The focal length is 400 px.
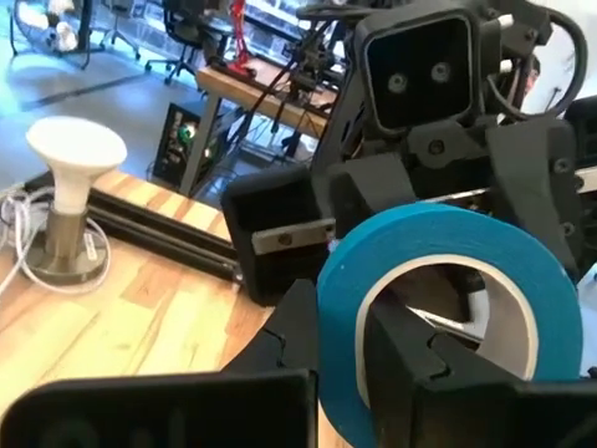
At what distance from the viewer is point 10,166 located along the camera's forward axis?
209.2 centimetres

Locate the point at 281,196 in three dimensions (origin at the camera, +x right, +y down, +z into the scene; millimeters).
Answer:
(-7, -12, 178)

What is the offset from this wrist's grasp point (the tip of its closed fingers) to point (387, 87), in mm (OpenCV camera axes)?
(25, -79, 63)

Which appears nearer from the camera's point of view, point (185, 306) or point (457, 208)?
point (457, 208)

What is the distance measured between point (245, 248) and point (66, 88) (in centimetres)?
366.1

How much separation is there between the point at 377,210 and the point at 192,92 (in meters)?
4.49

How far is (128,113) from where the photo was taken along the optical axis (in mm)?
3249

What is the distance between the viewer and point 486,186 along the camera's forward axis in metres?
0.17

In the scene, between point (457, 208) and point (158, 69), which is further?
point (158, 69)

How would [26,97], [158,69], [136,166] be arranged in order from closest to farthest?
1. [136,166]
2. [26,97]
3. [158,69]

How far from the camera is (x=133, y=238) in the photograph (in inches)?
22.89

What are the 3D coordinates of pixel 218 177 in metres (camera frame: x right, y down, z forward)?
(-0.476, -0.277, 2.417)

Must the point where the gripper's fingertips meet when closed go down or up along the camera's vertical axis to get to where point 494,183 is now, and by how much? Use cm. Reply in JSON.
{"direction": "up", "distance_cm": 3.4}

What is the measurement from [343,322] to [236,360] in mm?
31

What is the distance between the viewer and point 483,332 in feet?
0.34

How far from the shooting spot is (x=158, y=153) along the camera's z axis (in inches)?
96.16

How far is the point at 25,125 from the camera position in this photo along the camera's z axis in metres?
2.49

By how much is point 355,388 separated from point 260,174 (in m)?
0.11

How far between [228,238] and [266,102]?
1203 millimetres

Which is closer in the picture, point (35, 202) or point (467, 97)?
point (467, 97)

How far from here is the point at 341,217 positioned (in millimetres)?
160

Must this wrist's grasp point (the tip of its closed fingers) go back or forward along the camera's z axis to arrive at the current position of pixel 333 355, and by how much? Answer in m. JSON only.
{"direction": "back", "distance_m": 0.021}

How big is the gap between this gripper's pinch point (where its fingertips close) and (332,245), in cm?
7.5

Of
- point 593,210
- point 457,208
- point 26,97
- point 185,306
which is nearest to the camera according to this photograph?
point 457,208

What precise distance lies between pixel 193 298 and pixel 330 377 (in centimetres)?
47.5

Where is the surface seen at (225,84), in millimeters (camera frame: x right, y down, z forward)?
(-312, -602, 1745)

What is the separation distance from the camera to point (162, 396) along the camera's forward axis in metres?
0.04
